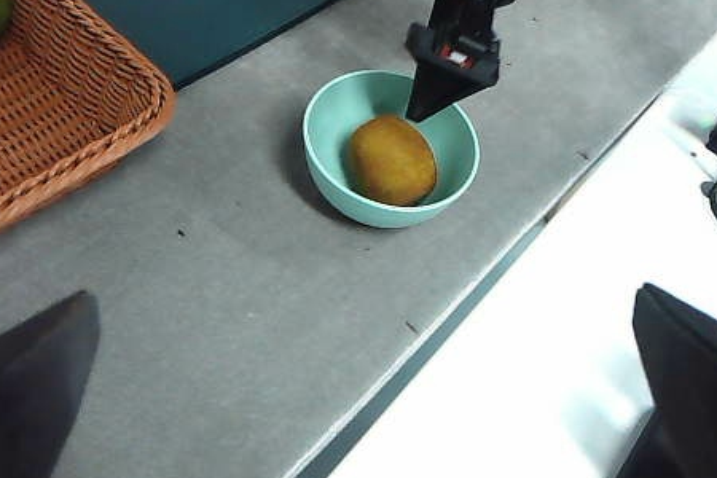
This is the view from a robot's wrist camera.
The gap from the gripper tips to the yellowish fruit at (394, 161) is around thirty-six centimetres.
